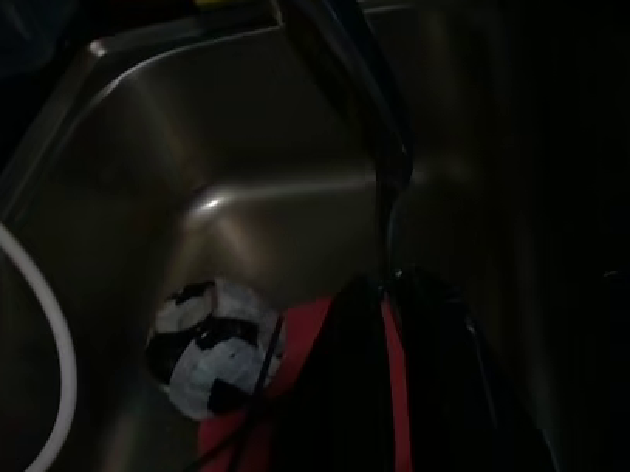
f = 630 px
The point at <225, 45> has a depth from the camera of 22 inches.
By my estimate, the point at <6, 17> is 21 inches from the camera.
Of the point at <39, 141> and the point at <208, 102>, the one sitting further away is the point at <208, 102>.
By my estimate, the point at <463, 234> is 21 inches from the camera.
Measured from the camera, the point at <6, 297> is 18 inches away.
Seen from the camera, the point at <202, 158> lies at a depth of 24 inches.
